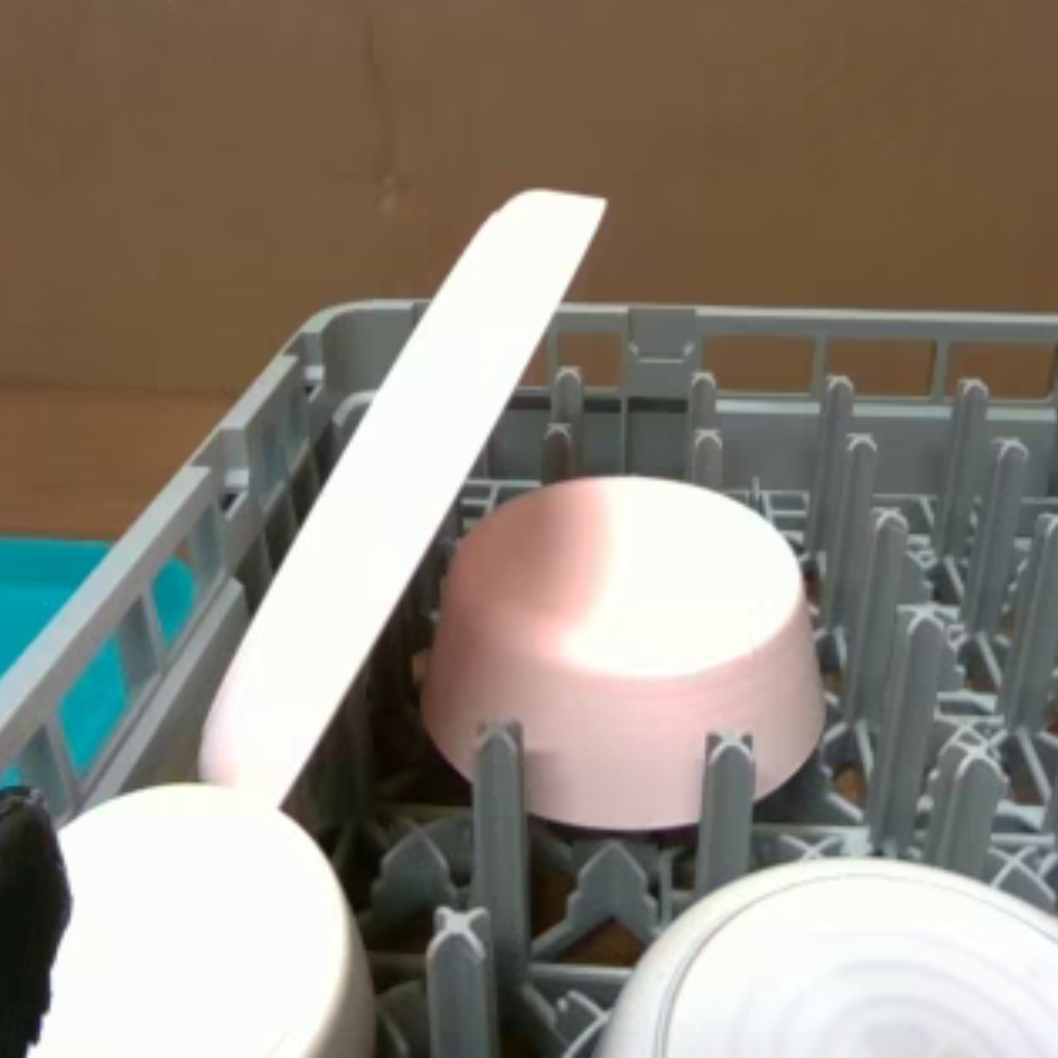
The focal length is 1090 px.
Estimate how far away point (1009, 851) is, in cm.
31.0
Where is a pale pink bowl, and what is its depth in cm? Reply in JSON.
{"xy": [623, 606], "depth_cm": 27.7}
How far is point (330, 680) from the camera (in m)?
0.218
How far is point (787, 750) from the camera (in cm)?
28.1
